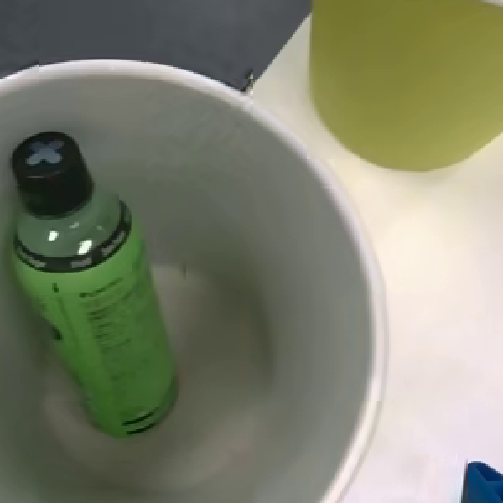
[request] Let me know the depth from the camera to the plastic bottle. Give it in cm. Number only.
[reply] 29.0
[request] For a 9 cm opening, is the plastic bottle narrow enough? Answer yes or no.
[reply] yes
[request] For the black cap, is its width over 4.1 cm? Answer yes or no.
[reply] no
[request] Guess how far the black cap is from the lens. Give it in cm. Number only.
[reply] 26.6
